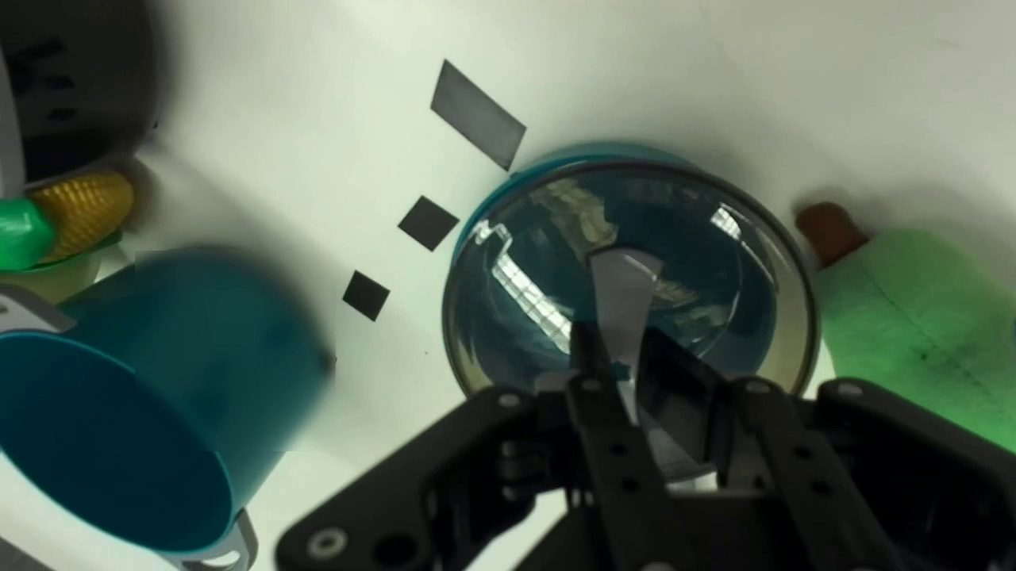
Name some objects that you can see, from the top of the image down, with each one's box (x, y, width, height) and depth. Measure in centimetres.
- black pot: [0, 0, 160, 197], 19.1 cm
- green plush toy: [797, 203, 219, 249], 16.7 cm
- light green bowl: [0, 231, 121, 73], 26.8 cm
- teal pot: [0, 249, 329, 320], 30.6 cm

